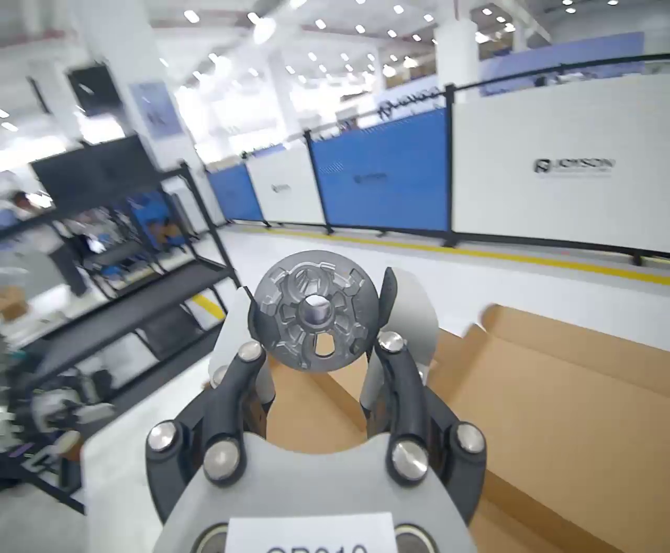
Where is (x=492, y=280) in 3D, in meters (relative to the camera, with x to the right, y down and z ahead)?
(1.038, 0.060, 1.568)

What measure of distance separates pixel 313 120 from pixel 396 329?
6.11m

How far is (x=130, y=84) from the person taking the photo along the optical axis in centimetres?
328.2

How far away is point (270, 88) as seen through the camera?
488.0 centimetres

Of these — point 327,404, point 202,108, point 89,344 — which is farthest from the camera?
point 202,108

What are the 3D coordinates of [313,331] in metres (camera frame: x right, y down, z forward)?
(-0.008, 0.028, 0.118)

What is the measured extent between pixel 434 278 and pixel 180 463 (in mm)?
1852

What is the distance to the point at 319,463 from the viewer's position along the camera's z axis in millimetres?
56

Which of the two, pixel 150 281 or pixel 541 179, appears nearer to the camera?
pixel 150 281

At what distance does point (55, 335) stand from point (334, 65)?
6.31m

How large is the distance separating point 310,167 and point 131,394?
8.398ft

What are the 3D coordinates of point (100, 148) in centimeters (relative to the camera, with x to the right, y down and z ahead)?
(-96.8, -52.2, 98.9)

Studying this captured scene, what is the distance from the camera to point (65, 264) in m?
2.36

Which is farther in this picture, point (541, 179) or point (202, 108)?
point (202, 108)

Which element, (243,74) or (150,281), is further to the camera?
(243,74)

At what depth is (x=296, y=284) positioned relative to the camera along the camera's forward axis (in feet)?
0.39

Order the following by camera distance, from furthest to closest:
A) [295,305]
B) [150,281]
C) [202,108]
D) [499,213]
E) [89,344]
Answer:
[202,108], [499,213], [150,281], [89,344], [295,305]

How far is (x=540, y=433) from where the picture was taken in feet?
0.98

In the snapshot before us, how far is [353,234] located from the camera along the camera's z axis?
9.634 feet

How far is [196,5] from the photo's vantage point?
3.46 meters

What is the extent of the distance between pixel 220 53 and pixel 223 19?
1.728ft

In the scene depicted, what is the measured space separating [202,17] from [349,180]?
4.15m

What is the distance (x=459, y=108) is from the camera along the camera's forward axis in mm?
1672
